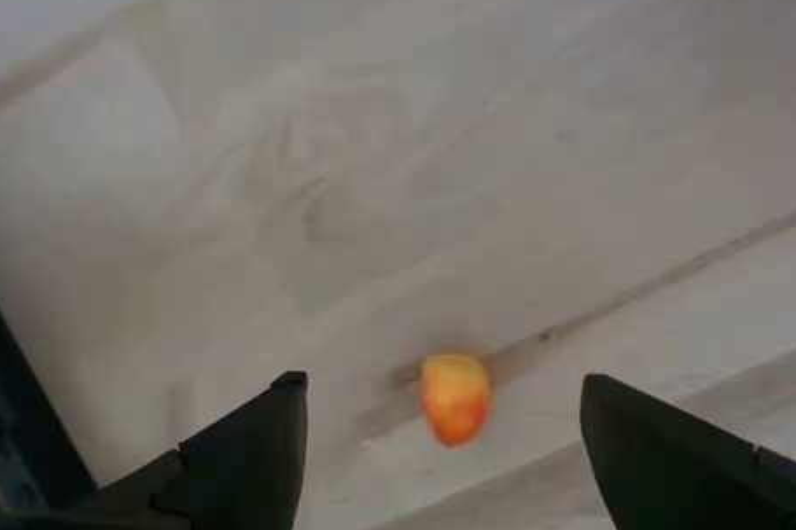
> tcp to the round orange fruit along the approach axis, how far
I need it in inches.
3.8 inches.
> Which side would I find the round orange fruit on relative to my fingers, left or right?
Right.
